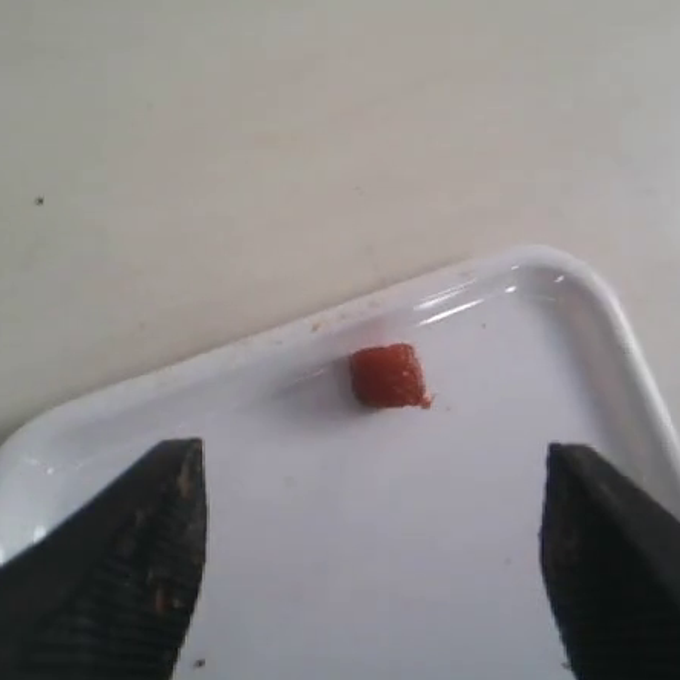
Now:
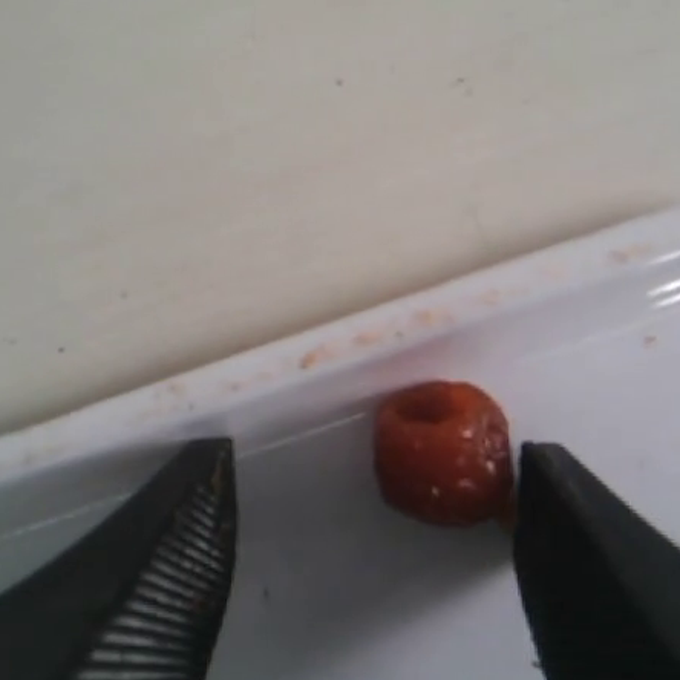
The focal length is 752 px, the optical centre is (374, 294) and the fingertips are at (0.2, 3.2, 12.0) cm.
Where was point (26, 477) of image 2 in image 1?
[159, 396]
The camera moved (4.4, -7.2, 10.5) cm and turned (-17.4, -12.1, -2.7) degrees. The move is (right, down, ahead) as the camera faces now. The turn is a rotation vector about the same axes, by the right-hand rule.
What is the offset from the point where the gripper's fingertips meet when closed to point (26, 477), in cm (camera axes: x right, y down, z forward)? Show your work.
Match in image 1: (159, 396)
Lens distortion: small
With the camera's turn undone = (159, 396) rotated by (17.4, 12.1, 2.7) degrees = (324, 159)
Disparity in y = 159 - 477 = -318 px
Pixels from centre = 159 - 294 = -135 px
Depth = (focal length · move down - pixels from centre · move ahead) / disparity = (752 · (-7.2) - (-135) · 10.5) / (-318) = (-5414.4 - (-1417.5)) / (-318) = -3996.9 / (-318) = 12.6 cm
Right of the camera = (x - centre x) · depth / focal length = (26 - 374) · 12.6 / 752 = -5.8 cm
Down from the camera = (y - centre y) · depth / focal length = (477 - 294) · 12.6 / 752 = 3.1 cm
Offset = (right, down, depth) - fingertips = (-5.8, 3.1, 12.6) - (0.2, 3.2, 12.0) = (-6.0, -0.1, 0.6) cm
Would closing now pinch that exact spot? no
